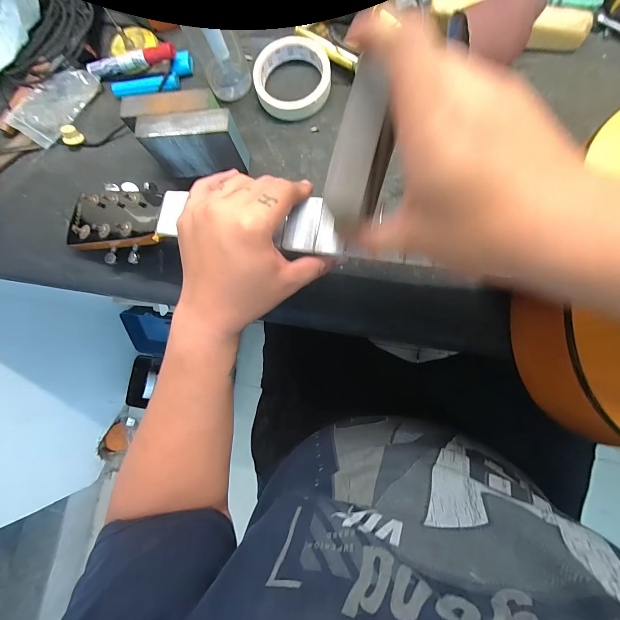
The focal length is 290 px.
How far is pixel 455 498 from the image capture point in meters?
0.254

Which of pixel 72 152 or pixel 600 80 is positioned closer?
pixel 600 80

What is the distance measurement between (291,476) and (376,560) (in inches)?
6.42

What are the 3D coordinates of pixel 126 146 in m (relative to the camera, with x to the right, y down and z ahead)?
(-0.248, -0.222, 0.394)

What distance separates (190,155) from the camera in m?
0.324

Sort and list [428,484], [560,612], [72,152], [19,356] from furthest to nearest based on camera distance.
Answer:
1. [19,356]
2. [72,152]
3. [428,484]
4. [560,612]

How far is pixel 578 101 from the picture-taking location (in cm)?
31.7

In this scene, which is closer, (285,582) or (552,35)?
(285,582)

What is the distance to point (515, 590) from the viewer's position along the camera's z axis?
0.174 m

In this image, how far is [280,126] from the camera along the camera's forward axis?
365 mm

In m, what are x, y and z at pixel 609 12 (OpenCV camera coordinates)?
(0.330, -0.328, 0.320)

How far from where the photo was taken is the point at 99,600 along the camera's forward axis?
19.9 centimetres

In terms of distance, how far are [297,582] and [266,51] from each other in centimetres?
52.0

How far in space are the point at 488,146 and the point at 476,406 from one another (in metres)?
0.457

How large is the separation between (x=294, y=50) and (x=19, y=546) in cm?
154.6

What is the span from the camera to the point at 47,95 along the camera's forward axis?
39.7 centimetres

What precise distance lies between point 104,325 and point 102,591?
3.090 feet

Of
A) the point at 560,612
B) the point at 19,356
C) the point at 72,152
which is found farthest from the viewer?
the point at 19,356

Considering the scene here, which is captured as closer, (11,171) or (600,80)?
(600,80)

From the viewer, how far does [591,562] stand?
7.35 inches

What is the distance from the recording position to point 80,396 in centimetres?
97.7

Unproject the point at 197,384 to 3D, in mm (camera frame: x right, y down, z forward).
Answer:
(-96, 63, 247)

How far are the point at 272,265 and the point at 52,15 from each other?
530 mm
